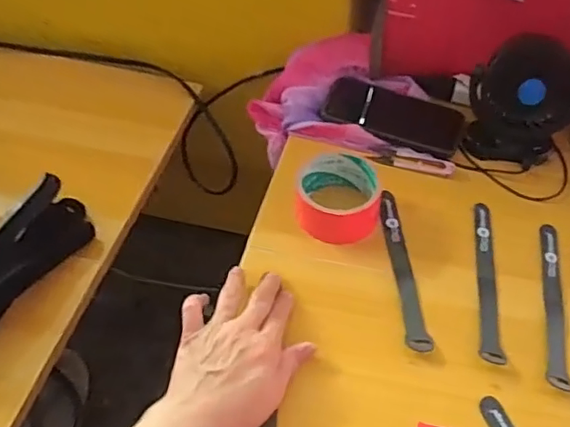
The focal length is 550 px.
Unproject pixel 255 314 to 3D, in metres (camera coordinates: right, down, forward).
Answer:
(-0.023, 0.088, 0.483)

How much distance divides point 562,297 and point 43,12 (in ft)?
2.549

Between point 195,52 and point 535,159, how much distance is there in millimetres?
582

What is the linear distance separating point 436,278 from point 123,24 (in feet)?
2.077

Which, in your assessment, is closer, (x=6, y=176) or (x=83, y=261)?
(x=83, y=261)

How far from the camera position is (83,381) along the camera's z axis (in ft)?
3.543

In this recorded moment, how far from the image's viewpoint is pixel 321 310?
1.704 ft

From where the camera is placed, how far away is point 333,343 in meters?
0.496

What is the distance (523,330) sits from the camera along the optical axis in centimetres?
48.7

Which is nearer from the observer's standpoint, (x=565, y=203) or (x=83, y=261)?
(x=565, y=203)

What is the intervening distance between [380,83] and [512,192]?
220 millimetres

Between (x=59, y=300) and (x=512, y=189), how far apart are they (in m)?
0.506

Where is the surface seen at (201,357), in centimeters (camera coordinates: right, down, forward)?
(-6.5, 11.8, 45.9)

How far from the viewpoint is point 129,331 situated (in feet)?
3.695

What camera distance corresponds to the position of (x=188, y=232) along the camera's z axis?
3.804 feet

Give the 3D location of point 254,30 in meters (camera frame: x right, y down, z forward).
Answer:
(-0.040, -0.290, 0.956)

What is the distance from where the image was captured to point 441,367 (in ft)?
1.543

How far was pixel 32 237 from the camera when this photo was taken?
24.36 inches

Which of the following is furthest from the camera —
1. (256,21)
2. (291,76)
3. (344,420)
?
(256,21)

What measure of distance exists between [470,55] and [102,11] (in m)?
0.533

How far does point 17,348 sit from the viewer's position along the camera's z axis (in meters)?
0.608

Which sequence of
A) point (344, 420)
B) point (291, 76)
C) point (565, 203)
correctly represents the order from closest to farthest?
point (344, 420), point (565, 203), point (291, 76)

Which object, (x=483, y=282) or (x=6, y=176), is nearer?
(x=483, y=282)
